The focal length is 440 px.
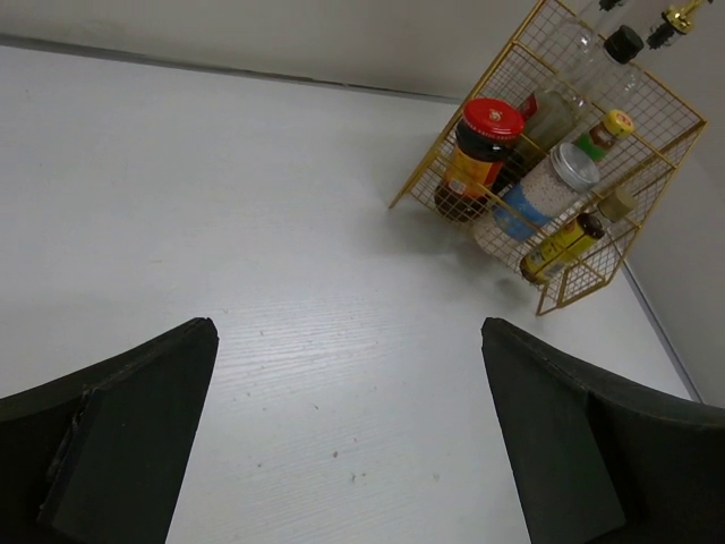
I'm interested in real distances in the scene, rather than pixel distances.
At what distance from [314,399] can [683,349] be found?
0.638m

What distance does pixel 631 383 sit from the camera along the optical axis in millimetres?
89

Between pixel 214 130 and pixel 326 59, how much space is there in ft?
0.727

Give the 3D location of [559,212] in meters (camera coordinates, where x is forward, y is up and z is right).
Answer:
(0.494, 0.074, 0.217)

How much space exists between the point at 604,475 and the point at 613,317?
26.89 inches

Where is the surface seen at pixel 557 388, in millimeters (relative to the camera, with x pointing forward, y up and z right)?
(92, -23, 40)

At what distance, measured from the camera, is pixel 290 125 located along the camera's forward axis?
580mm

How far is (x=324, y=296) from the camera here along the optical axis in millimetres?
483

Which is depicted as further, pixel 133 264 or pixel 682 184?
pixel 682 184

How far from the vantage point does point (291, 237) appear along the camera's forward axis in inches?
19.70

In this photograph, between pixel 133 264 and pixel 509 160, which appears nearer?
pixel 133 264

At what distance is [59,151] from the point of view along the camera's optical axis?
43.6 centimetres

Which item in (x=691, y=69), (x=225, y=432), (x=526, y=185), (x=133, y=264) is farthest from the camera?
(x=691, y=69)

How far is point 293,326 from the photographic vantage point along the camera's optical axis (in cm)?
45.2

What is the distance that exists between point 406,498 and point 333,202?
33.9 centimetres

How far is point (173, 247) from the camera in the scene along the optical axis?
438mm

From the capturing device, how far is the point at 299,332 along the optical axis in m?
0.452
